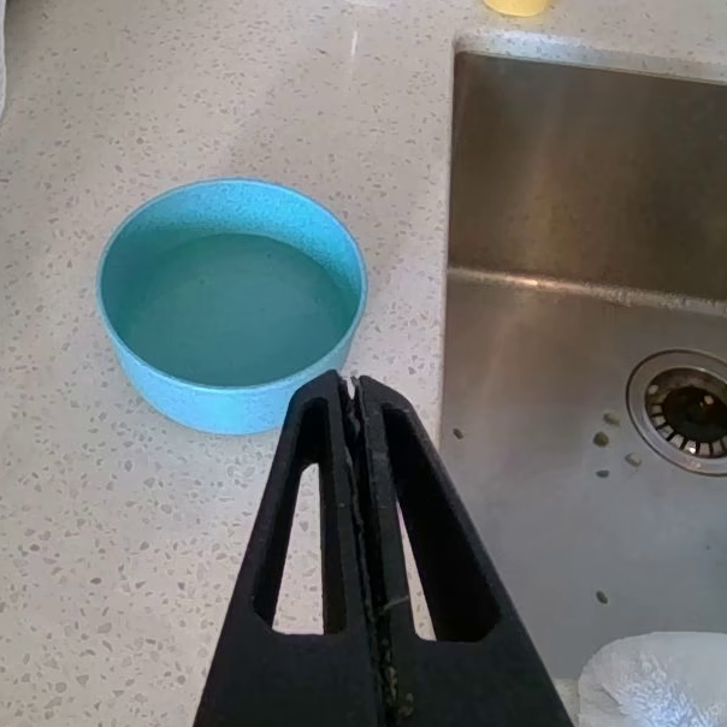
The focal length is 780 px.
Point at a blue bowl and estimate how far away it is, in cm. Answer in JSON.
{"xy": [177, 397], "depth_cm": 32.3}
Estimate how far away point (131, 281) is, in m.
0.356
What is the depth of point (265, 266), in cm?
37.5
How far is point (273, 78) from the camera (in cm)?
46.5
